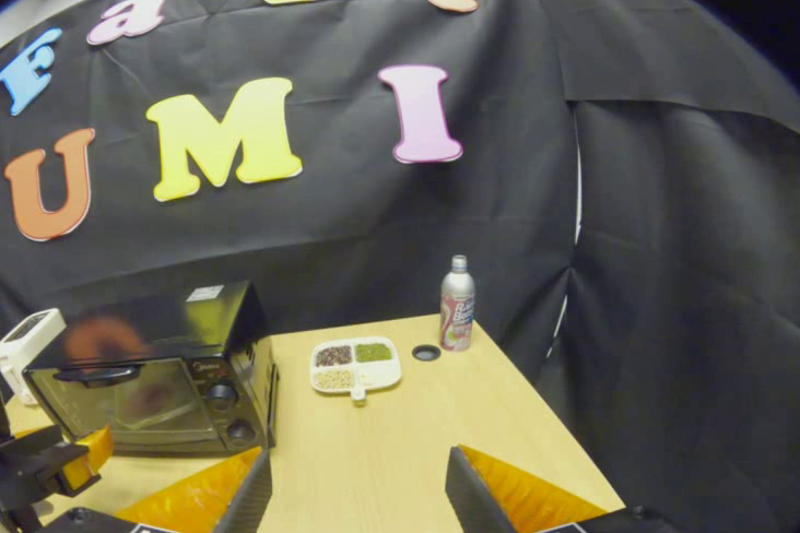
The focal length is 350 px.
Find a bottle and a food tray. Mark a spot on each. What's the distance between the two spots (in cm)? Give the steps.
Bottle: pixel (459, 286), depth ≈ 60.0 cm
Food tray: pixel (372, 374), depth ≈ 58.9 cm
Offset across the image ≈ 23.2 cm
Depth offset = 60.0 - 58.9 = 1.1 cm
Total distance = √(offset across the image² + depth offset²) = √(23.2² + 1.1²) = 23.2 cm
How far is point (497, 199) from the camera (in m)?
0.74
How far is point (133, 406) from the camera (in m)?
0.38
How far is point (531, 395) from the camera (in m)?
0.51
